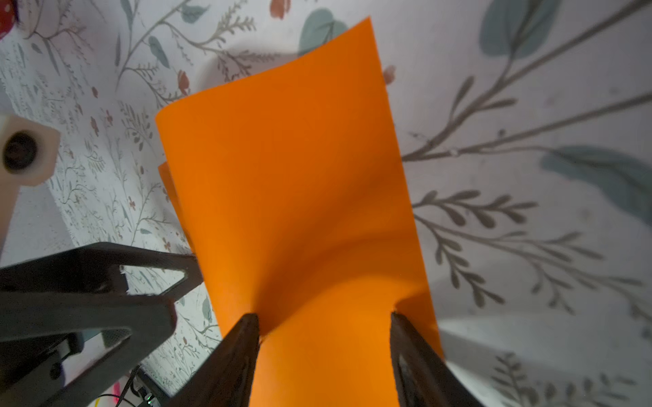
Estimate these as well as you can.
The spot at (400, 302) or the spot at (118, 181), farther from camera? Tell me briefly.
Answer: It would be the spot at (118, 181).
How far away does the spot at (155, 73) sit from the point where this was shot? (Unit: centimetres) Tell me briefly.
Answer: 14.3 centimetres, roughly.
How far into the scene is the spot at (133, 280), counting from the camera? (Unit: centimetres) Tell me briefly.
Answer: Around 30.3 centimetres.
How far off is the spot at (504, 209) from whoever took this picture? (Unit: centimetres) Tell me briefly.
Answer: It's 6.6 centimetres away.
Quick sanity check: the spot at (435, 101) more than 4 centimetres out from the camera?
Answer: Yep
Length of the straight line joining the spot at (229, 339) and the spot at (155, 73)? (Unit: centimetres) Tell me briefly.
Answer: Looks like 15.4 centimetres.
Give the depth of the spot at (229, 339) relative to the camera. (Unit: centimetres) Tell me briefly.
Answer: Somewhere near 7.7 centimetres.
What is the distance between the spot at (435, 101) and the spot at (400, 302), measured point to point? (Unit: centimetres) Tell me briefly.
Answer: My estimate is 7.0 centimetres.
